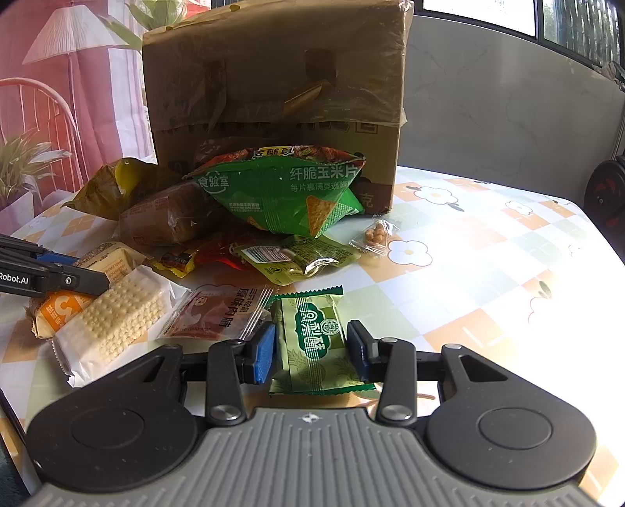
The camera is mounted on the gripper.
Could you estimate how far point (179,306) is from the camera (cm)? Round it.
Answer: 19 cm.
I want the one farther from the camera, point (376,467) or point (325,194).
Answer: Point (325,194).
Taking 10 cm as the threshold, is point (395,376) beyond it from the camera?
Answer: No.
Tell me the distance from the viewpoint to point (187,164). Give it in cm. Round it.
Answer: 32 cm.
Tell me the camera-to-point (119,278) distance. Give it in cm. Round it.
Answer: 20 cm.
